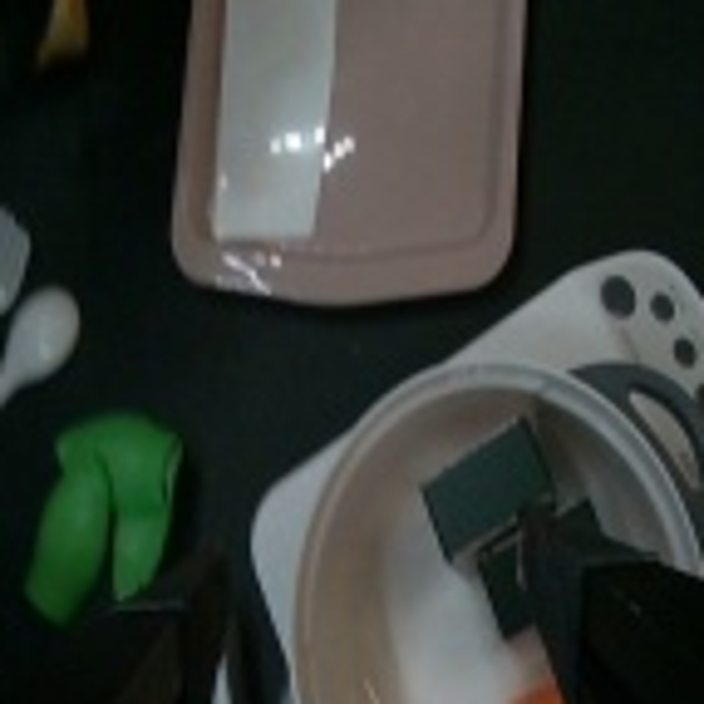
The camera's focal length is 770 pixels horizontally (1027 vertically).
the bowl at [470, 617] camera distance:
26.7 centimetres.
